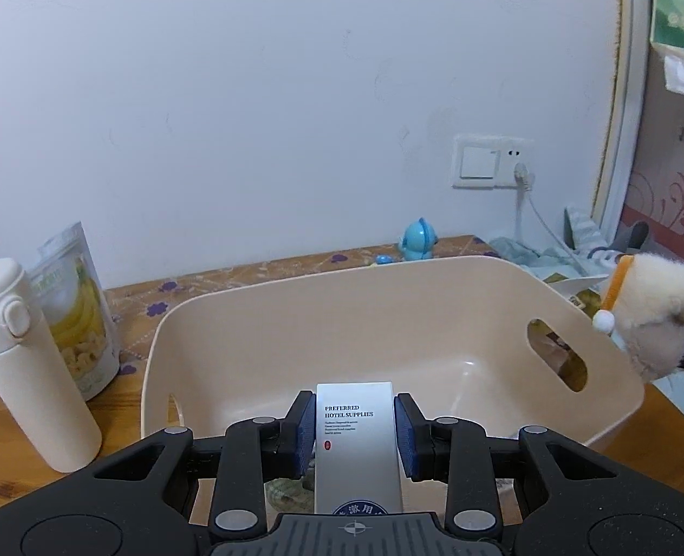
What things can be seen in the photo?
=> A beige basin, a white box between black and blue gripper jaws, a pale bottle, a snack pouch, a small blue toy, a fluffy plush, and a wall switch and socket with a plug are in view.
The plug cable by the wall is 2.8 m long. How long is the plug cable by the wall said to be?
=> 2.8 m
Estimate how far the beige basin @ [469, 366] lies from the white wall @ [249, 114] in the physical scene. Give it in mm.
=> Straight line: 401 mm.
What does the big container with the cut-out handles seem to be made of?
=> Smooth plastic
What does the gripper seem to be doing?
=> It seems to be moving a small white box into or out of a container.
